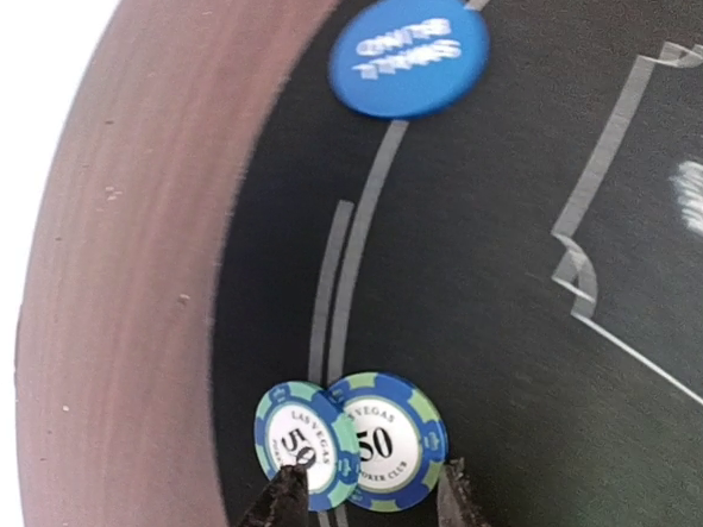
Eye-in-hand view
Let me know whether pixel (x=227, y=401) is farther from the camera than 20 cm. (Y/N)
N
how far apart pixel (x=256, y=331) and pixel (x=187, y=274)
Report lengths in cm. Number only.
4.6
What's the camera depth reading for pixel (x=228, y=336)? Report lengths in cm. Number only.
13.2
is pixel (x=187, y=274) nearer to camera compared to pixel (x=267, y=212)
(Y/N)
N
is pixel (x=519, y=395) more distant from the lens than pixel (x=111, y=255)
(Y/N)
N
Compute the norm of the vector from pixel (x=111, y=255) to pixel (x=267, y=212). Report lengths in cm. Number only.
11.4
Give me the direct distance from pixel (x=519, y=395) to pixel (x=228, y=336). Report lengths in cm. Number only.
9.4
